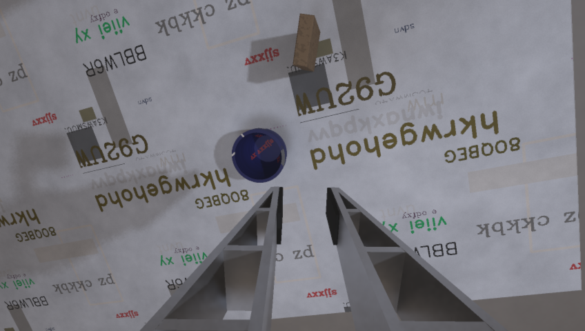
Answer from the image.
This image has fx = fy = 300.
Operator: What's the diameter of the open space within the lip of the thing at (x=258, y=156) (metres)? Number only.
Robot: 0.049
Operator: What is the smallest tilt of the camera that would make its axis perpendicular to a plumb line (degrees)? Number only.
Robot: 73
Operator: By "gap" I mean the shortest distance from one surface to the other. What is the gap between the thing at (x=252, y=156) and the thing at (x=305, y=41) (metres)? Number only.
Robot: 0.066
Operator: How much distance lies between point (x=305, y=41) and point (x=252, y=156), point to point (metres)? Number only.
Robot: 0.145
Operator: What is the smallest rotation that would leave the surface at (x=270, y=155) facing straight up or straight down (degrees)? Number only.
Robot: 0
